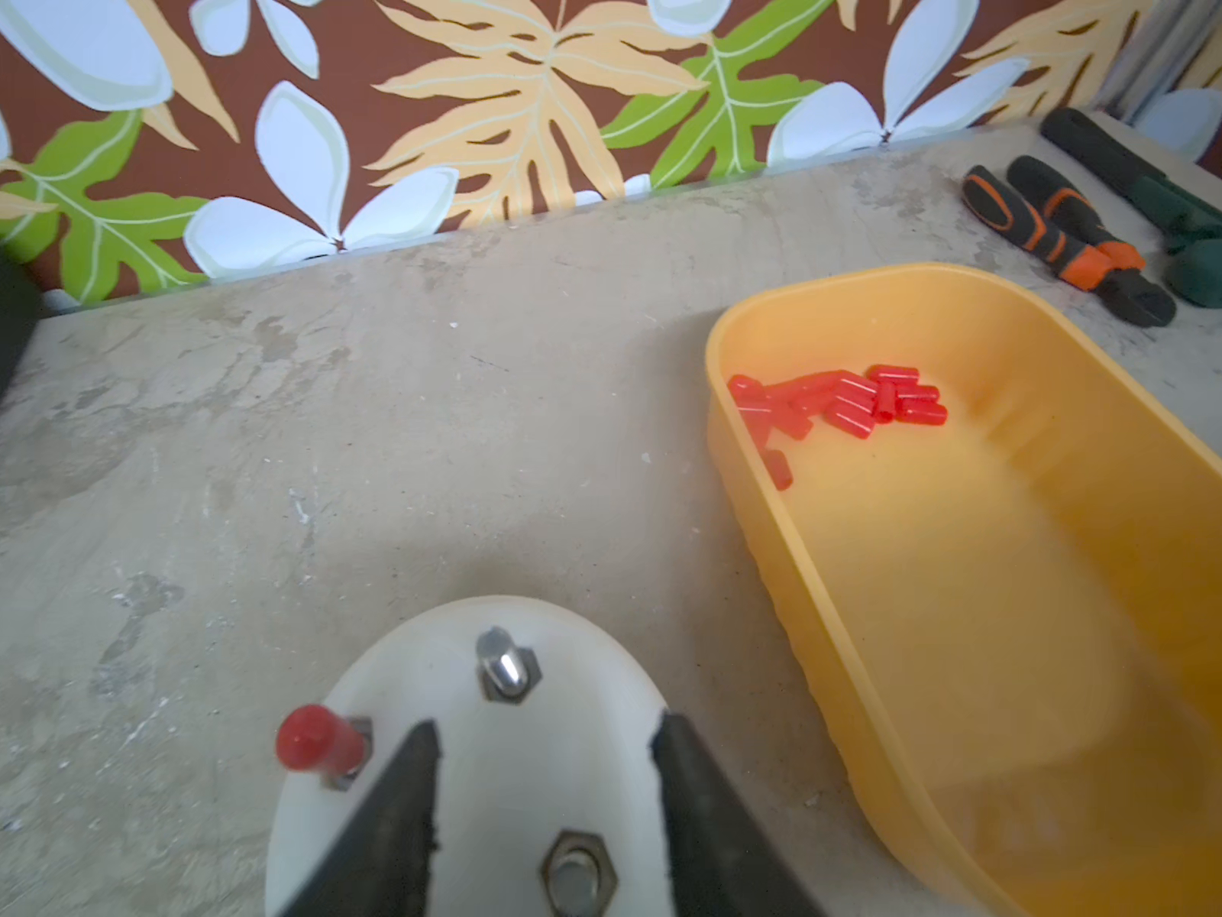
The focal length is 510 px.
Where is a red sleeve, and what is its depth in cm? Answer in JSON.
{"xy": [315, 743], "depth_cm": 9.9}
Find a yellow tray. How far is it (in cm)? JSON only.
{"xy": [1006, 636], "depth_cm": 22.0}
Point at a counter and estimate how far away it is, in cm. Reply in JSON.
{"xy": [371, 436], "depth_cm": 31.0}
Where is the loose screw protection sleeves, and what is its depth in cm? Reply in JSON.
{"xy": [846, 400], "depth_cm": 28.3}
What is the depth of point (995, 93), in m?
0.47
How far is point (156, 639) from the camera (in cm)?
25.2
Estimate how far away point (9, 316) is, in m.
0.37
